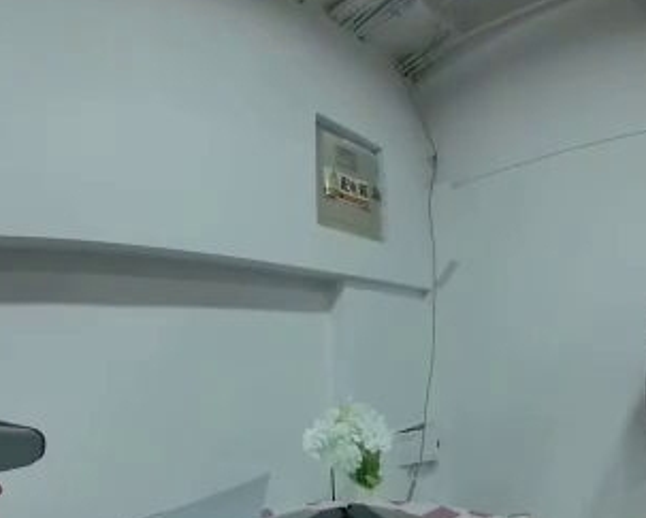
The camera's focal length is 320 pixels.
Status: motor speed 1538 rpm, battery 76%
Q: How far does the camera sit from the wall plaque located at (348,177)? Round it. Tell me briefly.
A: Estimated at 161 centimeters.
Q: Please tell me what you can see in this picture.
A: I see the corner of a room with pale walls, a recessed panel bearing a label, a cable hanging down near the corner, and a bunch of white flowers at the bottom.
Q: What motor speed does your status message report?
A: The motor speed is reported as 1538 rpm.
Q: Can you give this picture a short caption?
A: White flowers stand in the corner of a pale room beneath a panel set into the wall.
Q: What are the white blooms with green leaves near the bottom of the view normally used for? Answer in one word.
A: Decoration
